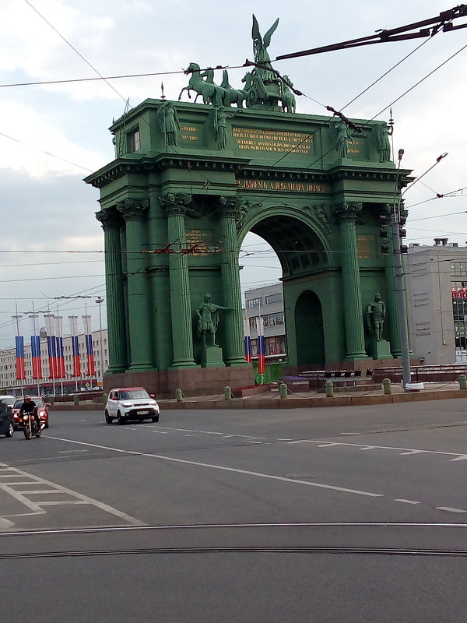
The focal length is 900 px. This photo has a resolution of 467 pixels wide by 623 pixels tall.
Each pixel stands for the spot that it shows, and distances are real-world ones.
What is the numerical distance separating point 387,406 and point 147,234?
22382 millimetres

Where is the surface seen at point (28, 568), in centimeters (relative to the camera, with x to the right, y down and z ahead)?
(-184, 230, 805)

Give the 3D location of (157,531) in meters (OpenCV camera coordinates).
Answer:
(-0.84, 2.44, 9.95)

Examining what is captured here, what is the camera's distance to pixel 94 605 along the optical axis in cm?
642

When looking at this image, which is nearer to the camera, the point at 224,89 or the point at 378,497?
the point at 378,497

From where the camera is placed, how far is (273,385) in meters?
50.2

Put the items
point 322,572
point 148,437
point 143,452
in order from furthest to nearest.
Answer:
point 148,437 > point 143,452 > point 322,572

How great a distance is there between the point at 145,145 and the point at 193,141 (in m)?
2.86

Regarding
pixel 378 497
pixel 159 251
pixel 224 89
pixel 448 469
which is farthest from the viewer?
pixel 224 89

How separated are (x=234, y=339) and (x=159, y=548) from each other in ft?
143

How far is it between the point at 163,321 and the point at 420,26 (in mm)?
40738

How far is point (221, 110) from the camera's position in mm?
52438

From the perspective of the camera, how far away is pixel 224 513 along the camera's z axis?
11039 millimetres

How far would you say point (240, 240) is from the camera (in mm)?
53531

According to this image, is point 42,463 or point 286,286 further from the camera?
point 286,286

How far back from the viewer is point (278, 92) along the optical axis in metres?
56.8

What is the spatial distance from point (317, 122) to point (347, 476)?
44.4m

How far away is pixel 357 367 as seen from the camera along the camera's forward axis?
5453 centimetres

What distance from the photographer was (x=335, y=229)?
56.7 meters

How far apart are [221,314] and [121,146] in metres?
11.8

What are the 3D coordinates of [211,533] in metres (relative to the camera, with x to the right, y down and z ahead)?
(-0.24, 2.39, 9.67)

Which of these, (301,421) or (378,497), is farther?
(301,421)

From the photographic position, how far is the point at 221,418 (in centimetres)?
3494
